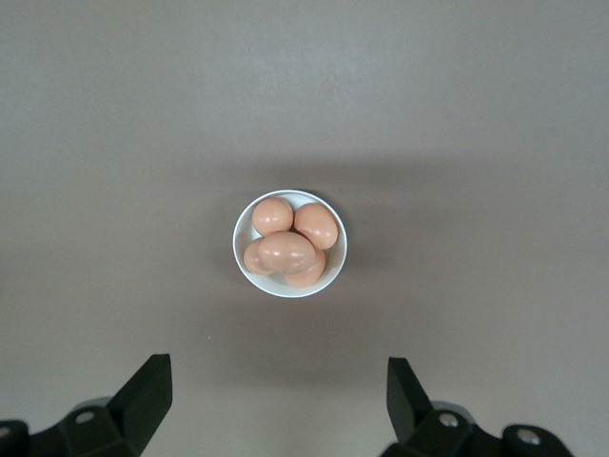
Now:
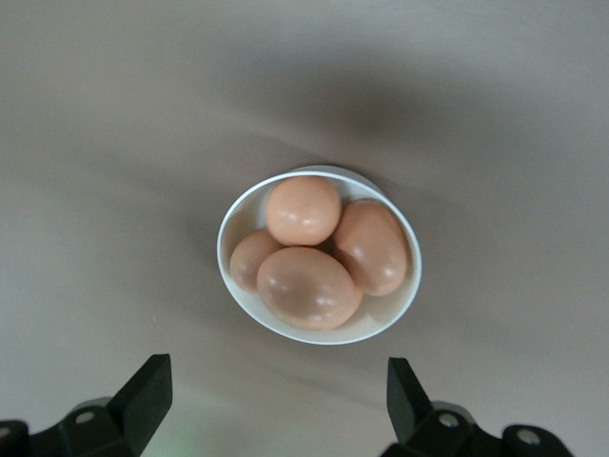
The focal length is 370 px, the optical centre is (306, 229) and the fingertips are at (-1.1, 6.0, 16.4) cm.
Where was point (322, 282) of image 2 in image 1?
[293, 245]
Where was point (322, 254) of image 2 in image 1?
[288, 232]
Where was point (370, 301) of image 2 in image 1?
[330, 259]
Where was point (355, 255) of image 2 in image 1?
[306, 230]
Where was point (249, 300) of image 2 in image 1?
[262, 281]
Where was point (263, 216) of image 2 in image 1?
[254, 231]
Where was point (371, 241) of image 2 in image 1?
[313, 221]
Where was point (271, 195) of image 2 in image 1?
[253, 213]
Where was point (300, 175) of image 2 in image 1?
[264, 198]
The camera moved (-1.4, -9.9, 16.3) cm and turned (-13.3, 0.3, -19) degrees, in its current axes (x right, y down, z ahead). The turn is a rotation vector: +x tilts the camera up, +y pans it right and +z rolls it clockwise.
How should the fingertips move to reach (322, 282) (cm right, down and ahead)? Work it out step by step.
In image 1: (293, 245)
Lens distortion: small
Corrected for the turn = (293, 245) rotated by (13.3, -0.3, 19) degrees = (301, 154)
Parallax in y = 154 - 282 = -128 px
Pixels from centre = 154 - 229 = -75 px
Depth = (focal length * move down - pixels from centre * move ahead) / parallax = (370 * (-9.9) - (-75) * 16.3) / (-128) = (-3663 - (-1222.5)) / (-128) = -2440.5 / (-128) = 19.1 cm
Right of the camera = (x - centre x) * depth / focal length = (322 - 306) * 19.1 / 370 = 0.8 cm
Down from the camera = (y - centre y) * depth / focal length = (282 - 229) * 19.1 / 370 = 2.7 cm
From the fingertips = (right, down, depth) - fingertips = (0.8, 2.7, 19.1) - (-1.1, 6.0, 16.4) = (1.9, -3.3, 2.7) cm
Would closing now pinch that exact spot? no
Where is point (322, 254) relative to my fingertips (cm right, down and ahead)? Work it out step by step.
In image 1: (288, 232)
Lens distortion: small
Corrected for the turn = (288, 232) rotated by (13.3, -0.3, 19) degrees = (300, 140)
Parallax in y = 140 - 254 = -114 px
Pixels from centre = 140 - 229 = -89 px
Depth = (focal length * move down - pixels from centre * move ahead) / parallax = (370 * (-9.9) - (-89) * 16.3) / (-114) = (-3663 - (-1450.7)) / (-114) = -2212.3 / (-114) = 19.4 cm
Right of the camera = (x - centre x) * depth / focal length = (322 - 306) * 19.4 / 370 = 0.8 cm
Down from the camera = (y - centre y) * depth / focal length = (254 - 229) * 19.4 / 370 = 1.3 cm
From the fingertips = (right, down, depth) - fingertips = (0.8, 1.3, 19.4) - (-1.1, 6.0, 16.4) = (1.9, -4.7, 3.0) cm
Would closing now pinch that exact spot? no
